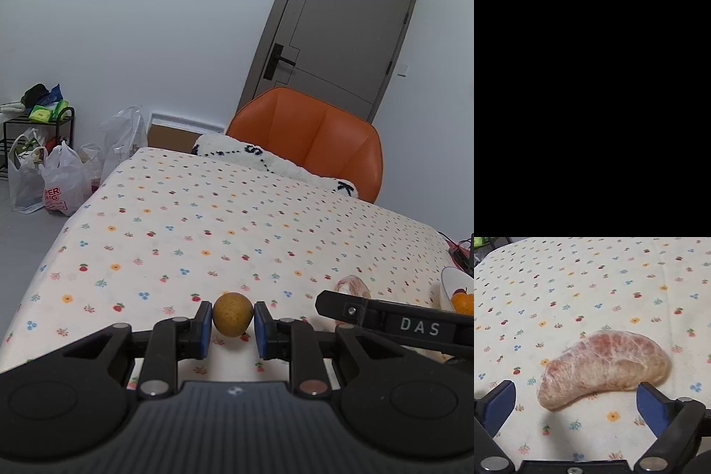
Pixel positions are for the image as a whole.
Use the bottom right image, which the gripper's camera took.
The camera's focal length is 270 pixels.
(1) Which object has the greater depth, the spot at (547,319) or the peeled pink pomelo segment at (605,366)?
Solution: The spot at (547,319).
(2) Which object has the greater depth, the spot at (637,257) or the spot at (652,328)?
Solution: The spot at (637,257).
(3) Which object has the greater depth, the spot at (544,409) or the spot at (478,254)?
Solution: The spot at (478,254).
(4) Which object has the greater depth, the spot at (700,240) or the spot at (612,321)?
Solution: The spot at (700,240).
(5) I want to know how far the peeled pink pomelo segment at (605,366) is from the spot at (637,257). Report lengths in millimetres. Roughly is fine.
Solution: Approx. 170 millimetres.
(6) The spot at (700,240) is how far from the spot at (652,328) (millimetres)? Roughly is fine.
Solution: Approx. 154 millimetres.
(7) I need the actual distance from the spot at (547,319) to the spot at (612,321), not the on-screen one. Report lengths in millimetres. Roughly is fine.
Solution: Approx. 69 millimetres.
